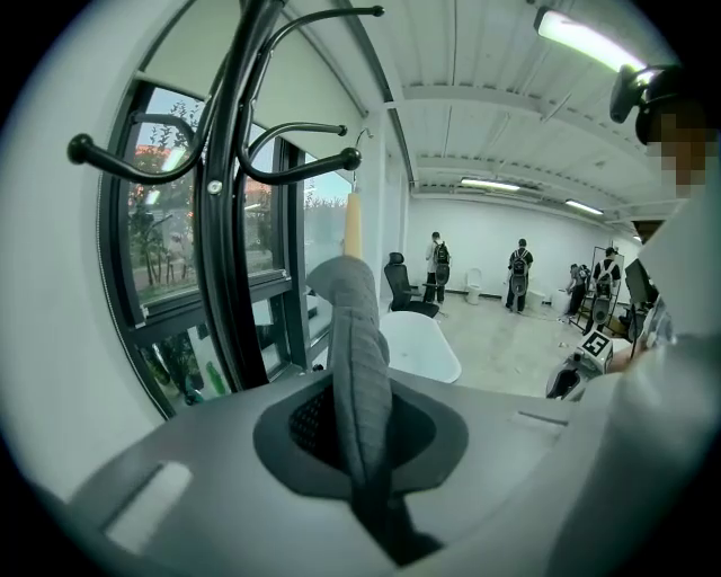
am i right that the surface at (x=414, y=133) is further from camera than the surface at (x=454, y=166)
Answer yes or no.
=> no
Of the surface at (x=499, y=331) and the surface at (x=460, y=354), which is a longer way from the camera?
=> Between the surface at (x=499, y=331) and the surface at (x=460, y=354), the one lying at greater depth is the surface at (x=499, y=331).
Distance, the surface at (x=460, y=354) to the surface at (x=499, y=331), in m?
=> Straight-line distance, the surface at (x=460, y=354) to the surface at (x=499, y=331): 1.13 m.
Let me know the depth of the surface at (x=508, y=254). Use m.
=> Looking through the camera, the surface at (x=508, y=254) is about 3.30 m away.
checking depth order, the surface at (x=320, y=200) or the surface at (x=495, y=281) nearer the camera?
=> Comparing the surface at (x=320, y=200) and the surface at (x=495, y=281), the smaller distance from the camera belongs to the surface at (x=320, y=200).
